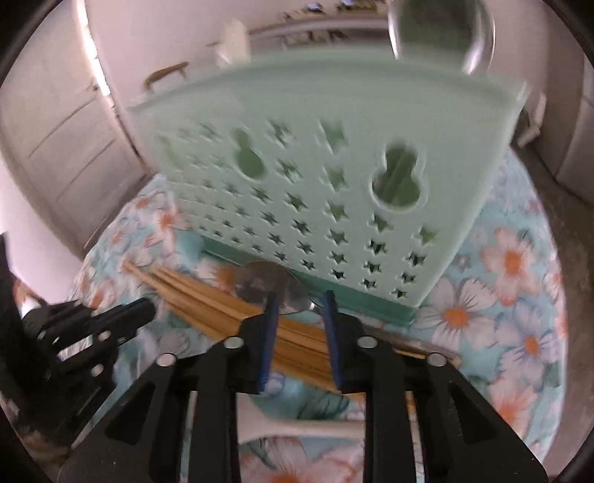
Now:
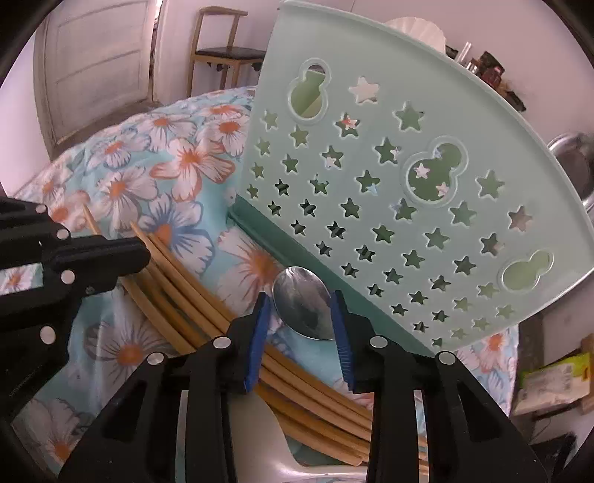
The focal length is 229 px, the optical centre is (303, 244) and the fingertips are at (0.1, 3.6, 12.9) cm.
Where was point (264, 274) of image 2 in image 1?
[228, 285]
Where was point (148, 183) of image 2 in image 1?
[145, 253]
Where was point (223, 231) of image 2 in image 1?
[197, 265]
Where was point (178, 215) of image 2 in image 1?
[169, 265]
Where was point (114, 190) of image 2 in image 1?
[125, 268]
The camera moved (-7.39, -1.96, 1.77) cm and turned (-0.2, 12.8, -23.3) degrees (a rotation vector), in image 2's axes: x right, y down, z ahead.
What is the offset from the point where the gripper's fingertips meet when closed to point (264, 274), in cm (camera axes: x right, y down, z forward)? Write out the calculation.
Match in image 1: (228, 285)
Lens distortion: small
With the camera's turn undone = (228, 285) rotated by (0.2, -12.8, 23.3) degrees = (156, 241)
Disparity in x = 156 - 264 = -108 px
Pixels from centre = 156 - 303 = -147 px
Depth = (focal length × move right - pixels from centre × move ahead) / disparity = (229 × (-7.39) - (-147) × 1.77) / (-108) = (-1692.31 - (-260.19)) / (-108) = -1432.12 / (-108) = 13.3 cm
Right of the camera = (x - centre x) × depth / focal length = (264 - 303) × 13.3 / 229 = -2.3 cm
Down from the camera = (y - centre y) × depth / focal length = (274 - 244) × 13.3 / 229 = 1.7 cm
Offset = (right, down, depth) - fingertips = (-2.3, 1.7, 13.3) - (0.1, 3.6, 12.9) = (-2.4, -1.9, 0.4) cm
Between the fingers? maybe
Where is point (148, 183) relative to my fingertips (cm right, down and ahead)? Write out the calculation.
Match in image 1: (145, 253)
Lens distortion: too large to triangulate
Depth ≈ 13.4 cm
Right of the camera ≈ -11.3 cm
Down from the camera ≈ -4.4 cm
Offset = (right, down, depth) - fingertips = (-11.3, -4.4, 13.4) - (0.1, 3.6, 12.9) = (-11.4, -8.0, 0.5) cm
Between the fingers? no
